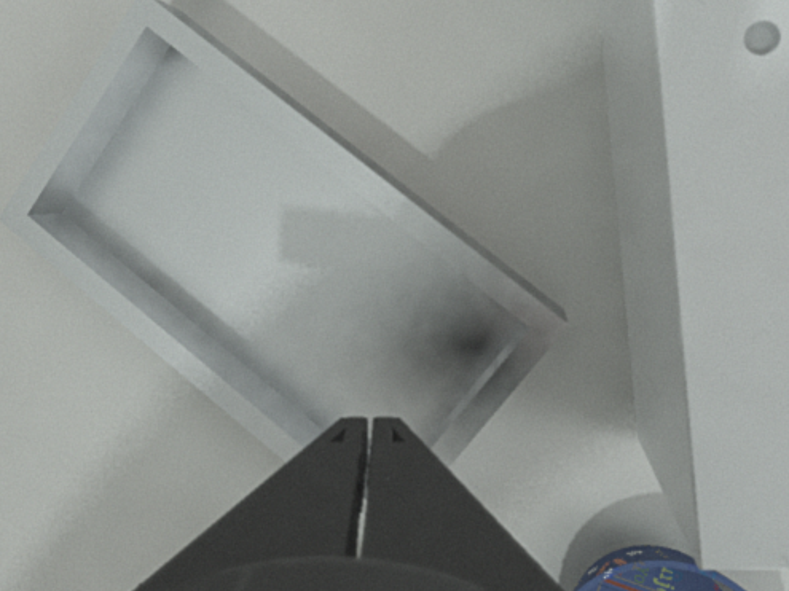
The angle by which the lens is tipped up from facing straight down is 15°.
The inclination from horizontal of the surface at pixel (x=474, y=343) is 0°.
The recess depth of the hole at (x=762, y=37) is 0.4cm.
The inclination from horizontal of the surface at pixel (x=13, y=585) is 0°.
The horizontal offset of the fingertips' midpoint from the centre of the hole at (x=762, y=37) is 10.7cm.
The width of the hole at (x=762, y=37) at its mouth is 0.6cm.
